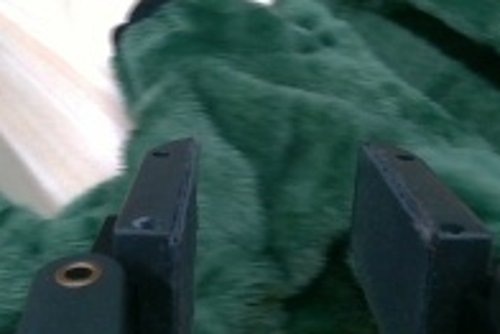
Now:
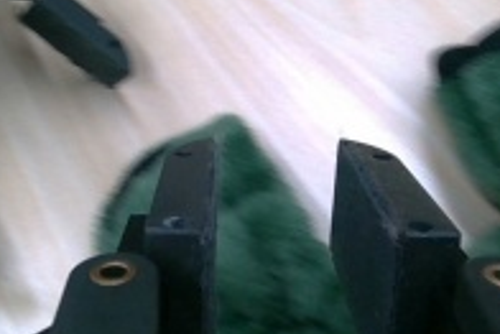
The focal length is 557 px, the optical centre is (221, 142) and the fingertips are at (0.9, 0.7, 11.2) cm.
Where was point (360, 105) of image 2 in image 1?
[72, 87]
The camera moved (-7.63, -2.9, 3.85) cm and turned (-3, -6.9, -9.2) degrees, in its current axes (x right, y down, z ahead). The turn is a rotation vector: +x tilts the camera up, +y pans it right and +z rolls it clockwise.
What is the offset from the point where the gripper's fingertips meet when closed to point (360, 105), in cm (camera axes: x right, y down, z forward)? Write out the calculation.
Same point in image 1: (72, 87)
Lens distortion: small
With the camera's turn undone = (72, 87) rotated by (3, 6.9, 9.2) degrees = (154, 42)
Shift in x = 154 - 360 = -206 px
Pixels from centre = 154 - 221 = -67 px
Depth = (focal length * move right - pixels from centre * move ahead) / shift = (557 * (-7.63) - (-67) * 3.85) / (-206) = (-4249.91 - (-257.95)) / (-206) = -3991.96 / (-206) = 19.4 cm
Right of the camera = (x - centre x) * depth / focal length = (360 - 221) * 19.4 / 557 = 4.8 cm
Down from the camera = (y - centre y) * depth / focal length = (105 - 142) * 19.4 / 557 = -1.3 cm
Offset = (right, down, depth) - fingertips = (4.8, -1.3, 19.4) - (0.9, 0.7, 11.2) = (3.9, -2.0, 8.2) cm
If I closed now, would that point be between the fingertips? no
